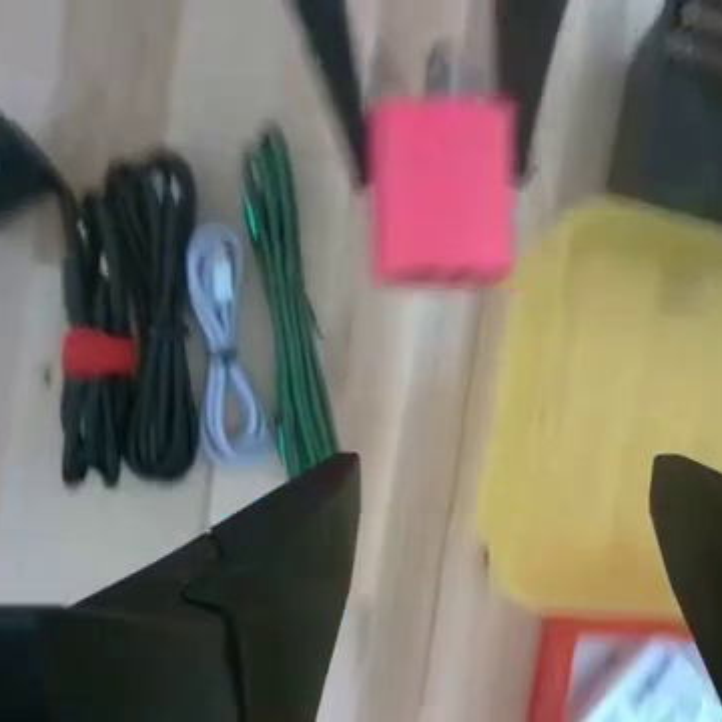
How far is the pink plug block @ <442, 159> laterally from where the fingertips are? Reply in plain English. Measured left/right from the fingertips, the pink plug block @ <442, 159> sits 1.2 centimeters left.
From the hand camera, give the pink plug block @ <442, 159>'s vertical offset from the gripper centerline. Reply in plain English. The gripper's vertical error to the pink plug block @ <442, 159>, expressed in its own frame, is 4.7 centimeters up.
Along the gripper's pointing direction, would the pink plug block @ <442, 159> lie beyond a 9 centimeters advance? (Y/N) N.
